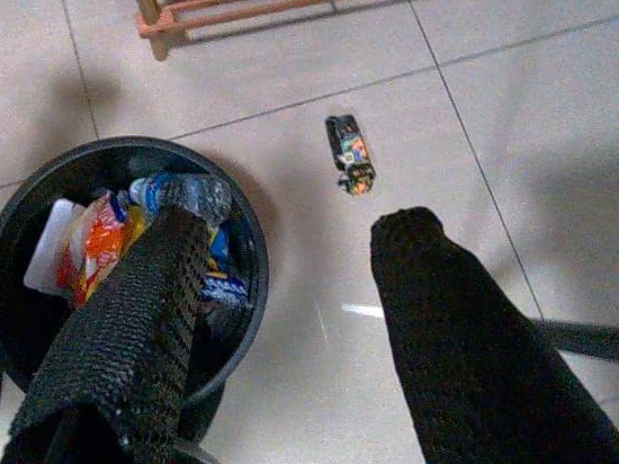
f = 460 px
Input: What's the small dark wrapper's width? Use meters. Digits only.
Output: 0.051
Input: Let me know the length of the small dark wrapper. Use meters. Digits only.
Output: 0.120
